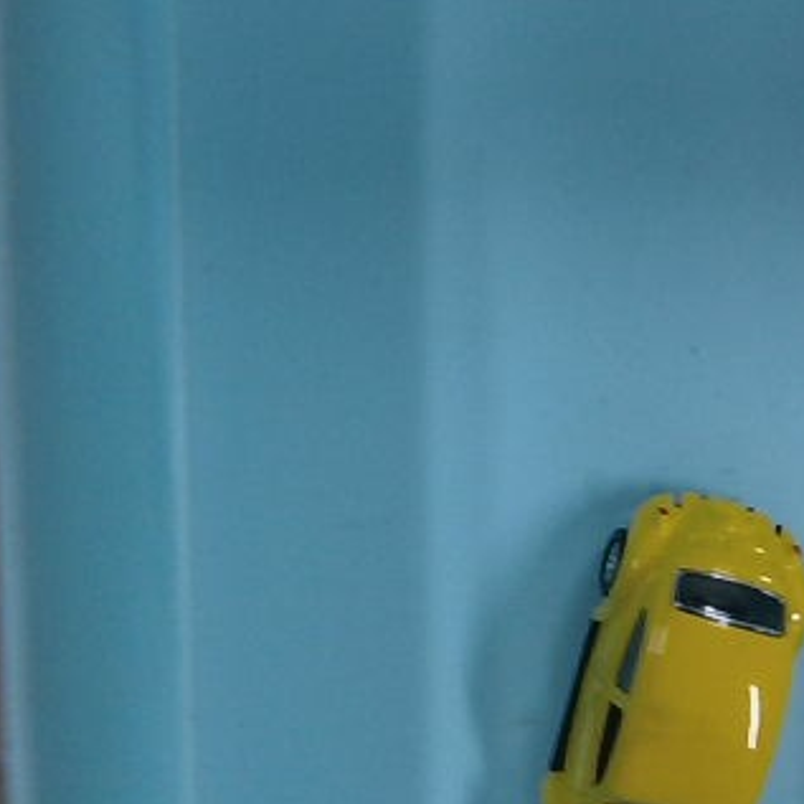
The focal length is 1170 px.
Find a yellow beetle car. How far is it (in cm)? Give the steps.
Position in the image: (678, 706)
Opposite edges: (573, 689), (777, 741)
Apparent span = √((777 − 573)² + (741 − 689)²) = 211 px
Physical span ≈ 4.8 cm
Depth = focal length × physical span ÷ apparent span = 1170 × 4.8 ÷ 211 = 26.6 cm
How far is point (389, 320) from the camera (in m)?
0.28
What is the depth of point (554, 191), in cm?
28.1
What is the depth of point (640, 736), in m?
0.26
